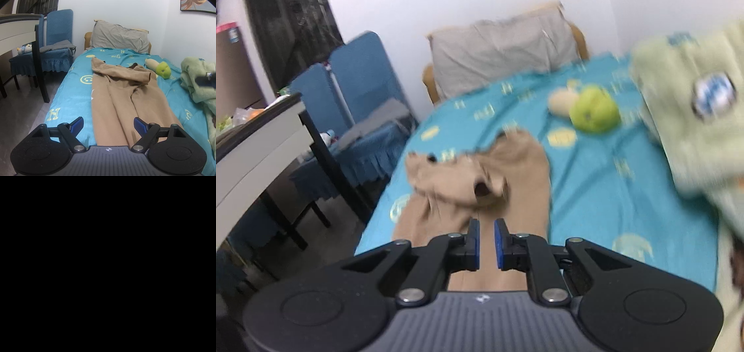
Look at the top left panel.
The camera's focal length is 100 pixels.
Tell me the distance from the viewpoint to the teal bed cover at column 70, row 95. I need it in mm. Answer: 318 millimetres
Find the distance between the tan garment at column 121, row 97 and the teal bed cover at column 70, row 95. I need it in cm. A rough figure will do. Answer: 17 centimetres
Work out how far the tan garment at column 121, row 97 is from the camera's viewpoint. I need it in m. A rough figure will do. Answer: 0.32 metres
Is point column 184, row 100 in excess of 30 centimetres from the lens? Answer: yes
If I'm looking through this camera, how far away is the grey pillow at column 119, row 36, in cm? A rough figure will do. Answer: 93 centimetres
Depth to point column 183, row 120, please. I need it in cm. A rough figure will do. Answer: 26 centimetres
